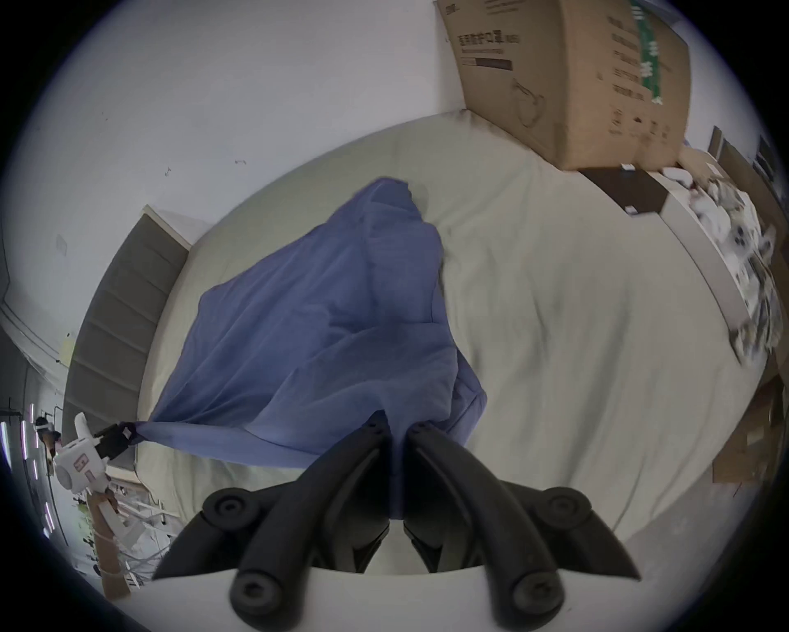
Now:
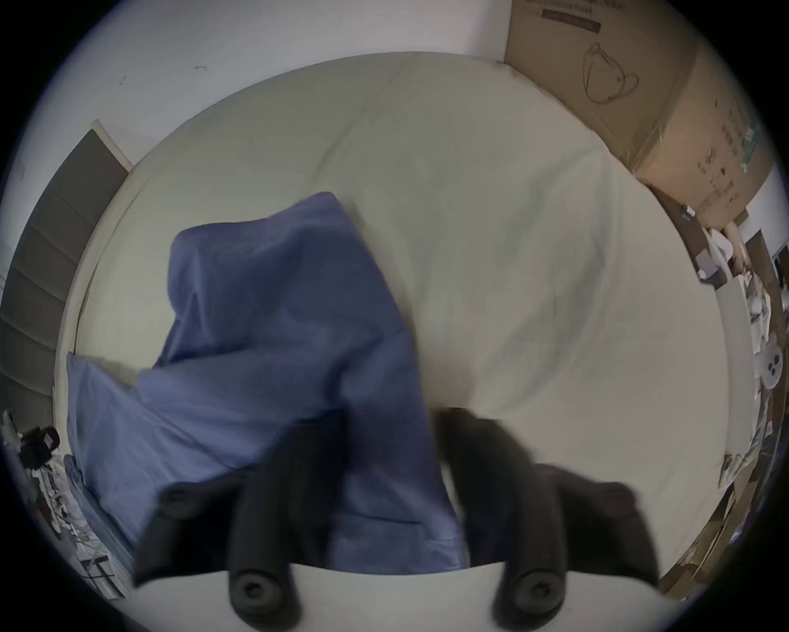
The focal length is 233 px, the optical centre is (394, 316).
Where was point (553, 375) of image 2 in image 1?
[495, 282]
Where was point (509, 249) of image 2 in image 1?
[467, 243]
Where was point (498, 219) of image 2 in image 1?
[461, 233]
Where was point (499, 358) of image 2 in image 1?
[469, 280]
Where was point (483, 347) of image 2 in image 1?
[462, 278]
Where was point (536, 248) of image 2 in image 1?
[480, 239]
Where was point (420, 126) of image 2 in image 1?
[419, 197]
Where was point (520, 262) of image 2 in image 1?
[472, 247]
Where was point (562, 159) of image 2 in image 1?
[498, 186]
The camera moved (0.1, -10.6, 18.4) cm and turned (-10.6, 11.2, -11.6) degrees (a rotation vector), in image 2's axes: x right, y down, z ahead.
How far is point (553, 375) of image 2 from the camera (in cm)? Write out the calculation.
Same point in image 1: (495, 282)
Lens distortion: too large to triangulate
Depth by eye ≈ 10.3 cm
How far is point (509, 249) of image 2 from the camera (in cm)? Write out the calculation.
Same point in image 1: (467, 243)
Lens distortion: too large to triangulate
Depth by eye ≈ 12.6 cm
